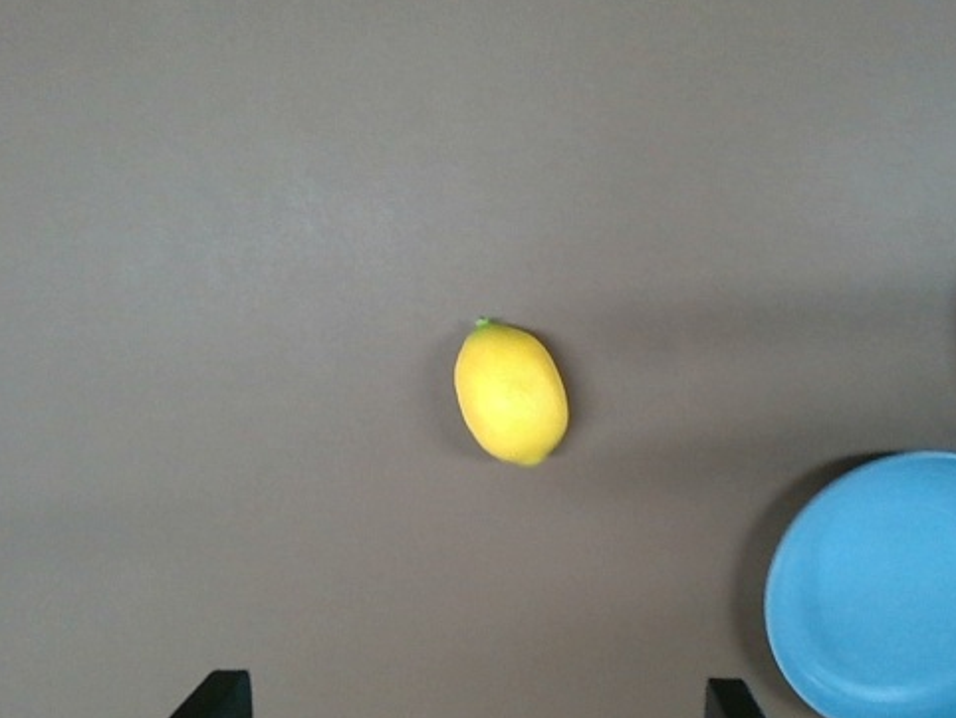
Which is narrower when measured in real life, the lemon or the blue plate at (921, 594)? The lemon
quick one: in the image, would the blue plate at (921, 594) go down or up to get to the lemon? Up
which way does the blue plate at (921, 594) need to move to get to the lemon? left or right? Left
